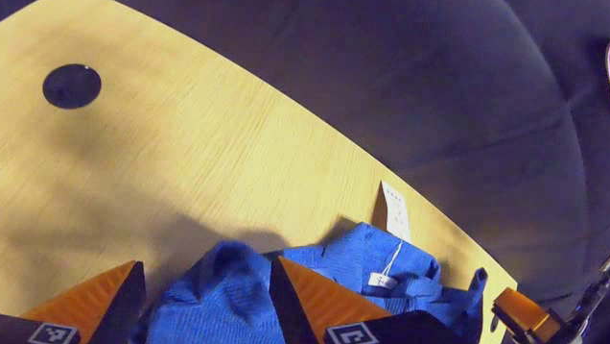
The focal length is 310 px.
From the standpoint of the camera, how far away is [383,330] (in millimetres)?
87

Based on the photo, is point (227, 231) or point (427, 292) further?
point (427, 292)

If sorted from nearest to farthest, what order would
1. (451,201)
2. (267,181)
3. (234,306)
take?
(234,306), (267,181), (451,201)

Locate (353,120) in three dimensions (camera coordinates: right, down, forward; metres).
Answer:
(0.060, -0.067, 0.362)

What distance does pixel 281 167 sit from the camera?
31.0 cm

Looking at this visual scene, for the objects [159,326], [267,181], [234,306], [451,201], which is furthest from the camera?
[451,201]

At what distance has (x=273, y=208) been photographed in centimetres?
28.6

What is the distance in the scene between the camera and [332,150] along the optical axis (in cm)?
36.2

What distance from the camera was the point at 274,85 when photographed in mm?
347

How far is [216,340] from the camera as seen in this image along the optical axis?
188 millimetres

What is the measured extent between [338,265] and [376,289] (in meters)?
0.069

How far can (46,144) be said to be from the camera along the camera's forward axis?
0.183 metres

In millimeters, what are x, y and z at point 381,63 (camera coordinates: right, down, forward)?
(81, -115, 279)

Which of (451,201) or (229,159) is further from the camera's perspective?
(451,201)

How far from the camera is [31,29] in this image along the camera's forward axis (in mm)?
199

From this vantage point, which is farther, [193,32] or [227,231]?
[193,32]

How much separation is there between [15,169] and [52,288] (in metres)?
0.113

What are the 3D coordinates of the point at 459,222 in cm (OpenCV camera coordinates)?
(26.7, 9.3, 46.4)

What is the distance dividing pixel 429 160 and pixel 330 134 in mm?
137

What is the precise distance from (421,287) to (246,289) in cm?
22.2

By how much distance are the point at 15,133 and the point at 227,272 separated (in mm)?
220

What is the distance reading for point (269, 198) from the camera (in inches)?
11.35

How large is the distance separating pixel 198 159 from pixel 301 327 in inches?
7.94
